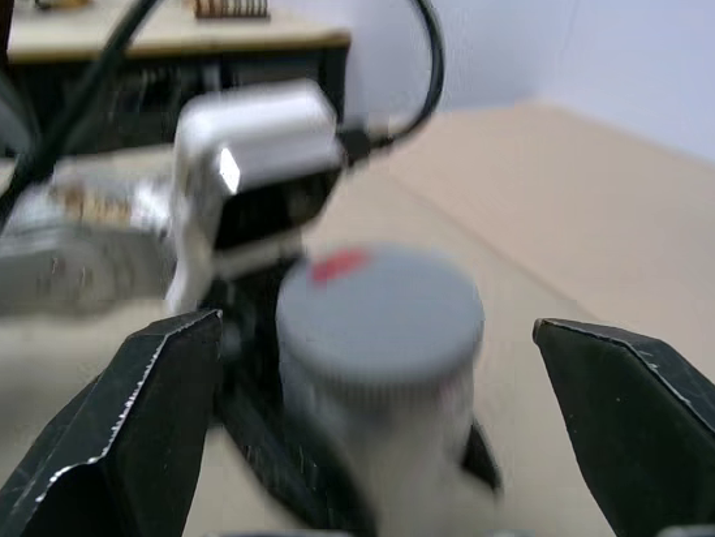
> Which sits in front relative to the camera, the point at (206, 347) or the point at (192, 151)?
point at (206, 347)
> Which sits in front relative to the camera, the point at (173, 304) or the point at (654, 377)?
point at (654, 377)
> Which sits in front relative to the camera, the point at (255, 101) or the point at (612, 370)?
point at (612, 370)
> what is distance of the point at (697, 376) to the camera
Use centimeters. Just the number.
7.1
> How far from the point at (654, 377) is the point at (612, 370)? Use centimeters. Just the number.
0.9
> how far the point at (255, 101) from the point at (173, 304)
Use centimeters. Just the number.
8.8
